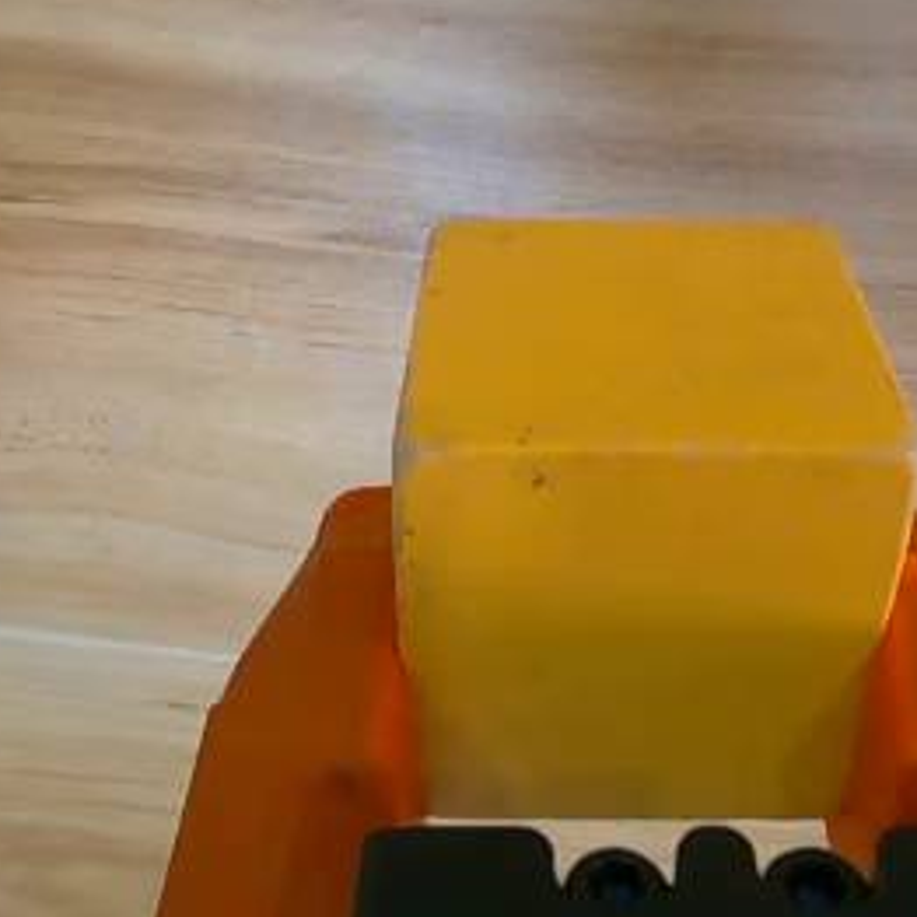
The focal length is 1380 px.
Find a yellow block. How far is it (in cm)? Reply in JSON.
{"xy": [656, 456], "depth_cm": 10.2}
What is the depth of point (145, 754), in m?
0.31
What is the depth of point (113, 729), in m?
0.31
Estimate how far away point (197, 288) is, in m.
0.26
